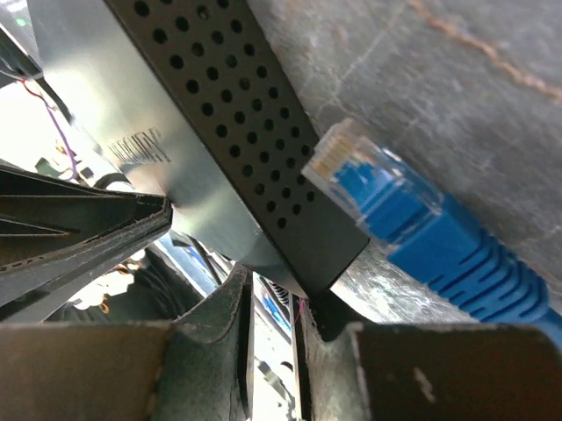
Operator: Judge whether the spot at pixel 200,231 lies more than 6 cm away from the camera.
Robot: Yep
